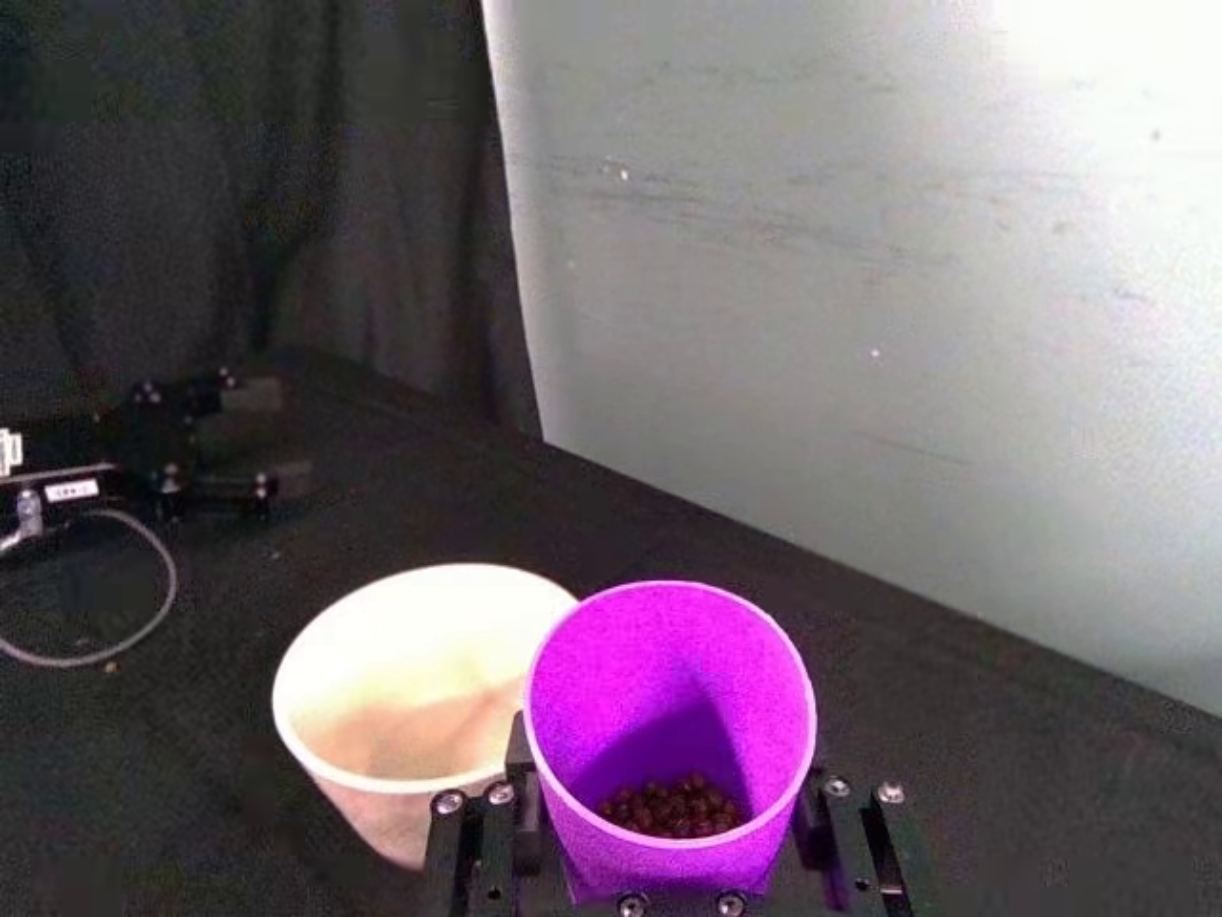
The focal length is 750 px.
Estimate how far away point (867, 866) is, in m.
0.12
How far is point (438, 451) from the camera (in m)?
0.64
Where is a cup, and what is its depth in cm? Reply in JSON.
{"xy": [396, 692], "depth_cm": 36.4}
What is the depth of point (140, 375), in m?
0.81
